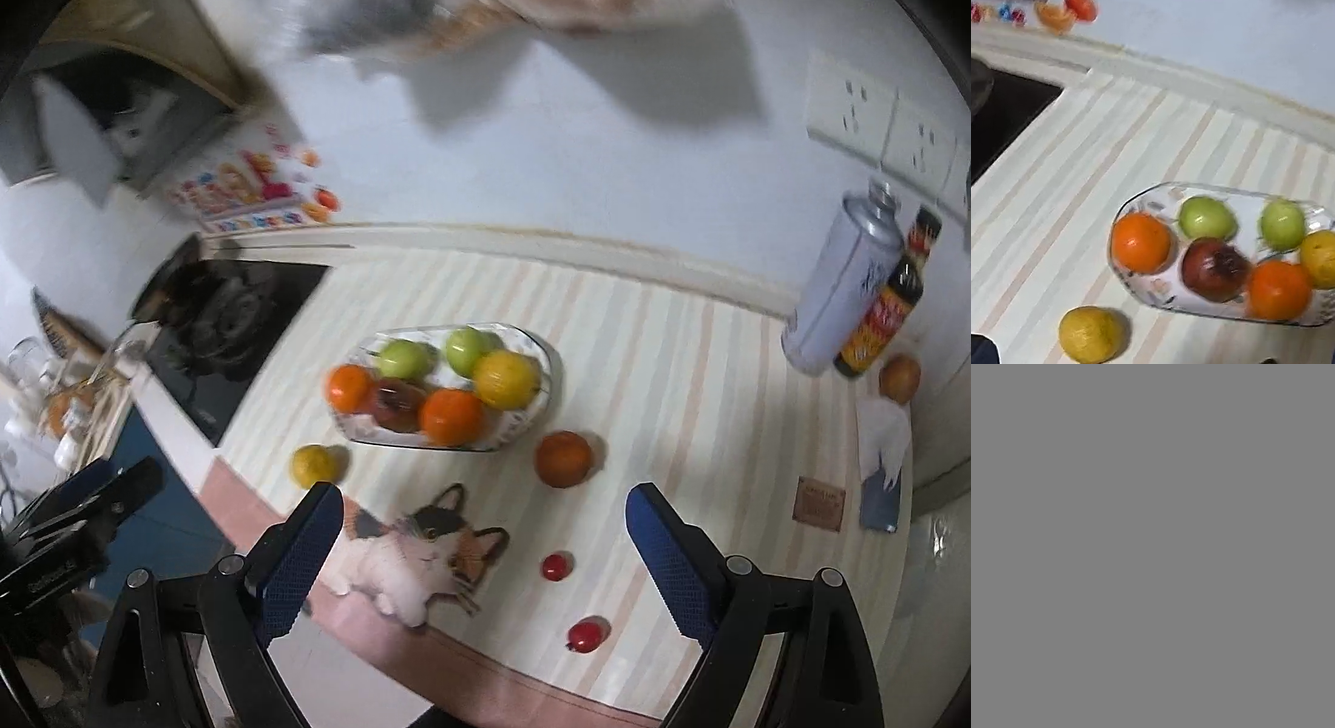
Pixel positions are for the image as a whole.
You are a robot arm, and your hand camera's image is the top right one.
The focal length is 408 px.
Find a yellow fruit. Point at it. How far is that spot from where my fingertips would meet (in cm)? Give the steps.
Where the fingertips would meet: pixel (1162, 324), depth: about 13.1 cm
Yellow fruit: pixel (1091, 333), depth: about 34.5 cm
Forward = object depth - fingertip depth = 34.5 - 13.1 = 21.4 cm
Right of the fingertips: about -6.3 cm
Down from the fingertips: about 6.7 cm
Straight-line distance = sqrt(forward^2 + right^2 + down^2) = sqrt(21.4^2 + (-6.3)^2 + 6.7^2) = 23.3 cm
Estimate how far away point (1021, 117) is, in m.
0.57
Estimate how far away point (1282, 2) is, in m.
0.43
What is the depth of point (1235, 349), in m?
0.39
